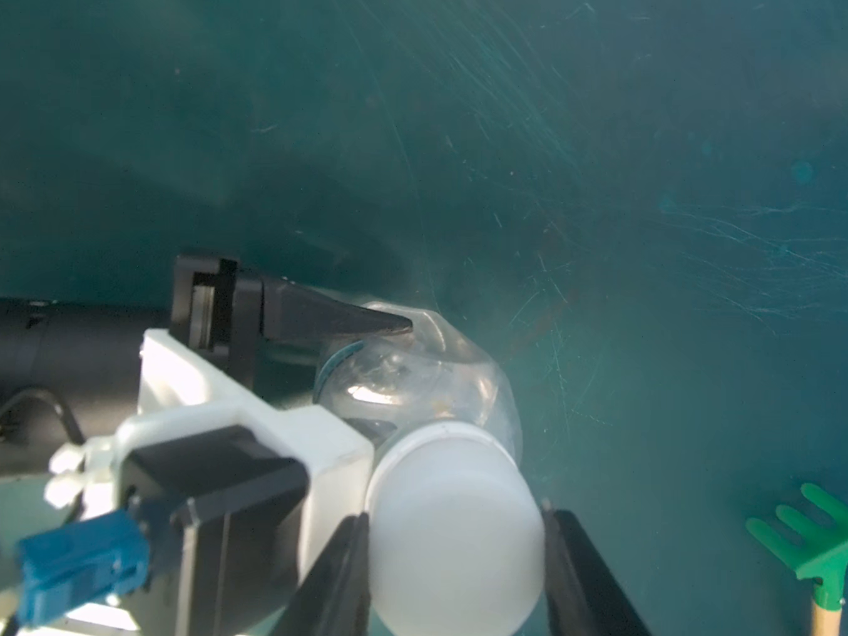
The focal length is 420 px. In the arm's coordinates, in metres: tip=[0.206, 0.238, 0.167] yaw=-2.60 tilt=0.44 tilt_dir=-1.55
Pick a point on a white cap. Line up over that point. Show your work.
White cap: at (455, 516)
Going straight down, the gripper lands at: (443, 542)
Gap right in the picture ≈ 0.001 m
Gap up in the picture ≈ 0.008 m
Picture right, in the arm's axes = (cos(yaw), sin(yaw)) = (cos(-2.60), sin(-2.60)) = (-0.857, -0.516)
Picture up, in the arm's axes = (-sin(yaw), cos(yaw)) = (0.516, -0.857)
Move = gap right × picture right + gap up × picture up = 0.001 × (-0.857, -0.516) + 0.008 × (0.516, -0.857) = (0.003, -0.007) m
New position = tip + move = (0.206, 0.238) + (0.003, -0.007) = (0.209, 0.231) m
Distance to move = √(0.003² + (-0.007)²) = 0.008 m
Lined up before the move (within 0.02 m)? 0.008 < 0.02, so yes
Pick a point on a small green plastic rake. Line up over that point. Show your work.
Small green plastic rake: at (818, 561)
Going straight down, the gripper lands at: (443, 542)
Gap right in the picture ≈ 0.303 m
Gap up in the picture ≈ -0.137 m
Picture right, in the arm's axes = (cos(yaw), sin(yaw)) = (cos(-2.60), sin(-2.60)) = (-0.857, -0.516)
Picture up, in the arm's axes = (-sin(yaw), cos(yaw)) = (0.516, -0.857)
Move = gap right × picture right + gap up × picture up = 0.303 × (-0.857, -0.516) + (-0.137) × (0.516, -0.857) = (-0.330, -0.039) m
New position = tip + move = (0.206, 0.238) + (-0.330, -0.039) = (-0.124, 0.199) m
Distance to move = √((-0.330)² + (-0.039)²) = 0.332 m
Lined up before the move (within 0.02 m)? 0.332 ≥ 0.02, so no
